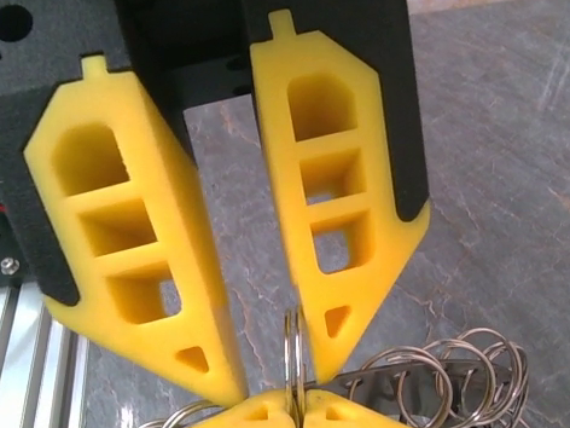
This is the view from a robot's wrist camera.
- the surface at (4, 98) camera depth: 7.6 centimeters
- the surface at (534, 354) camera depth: 29.9 centimeters
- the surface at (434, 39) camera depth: 60.1 centimeters
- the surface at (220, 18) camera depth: 10.2 centimeters
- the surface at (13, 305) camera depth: 36.7 centimeters
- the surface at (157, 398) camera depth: 30.3 centimeters
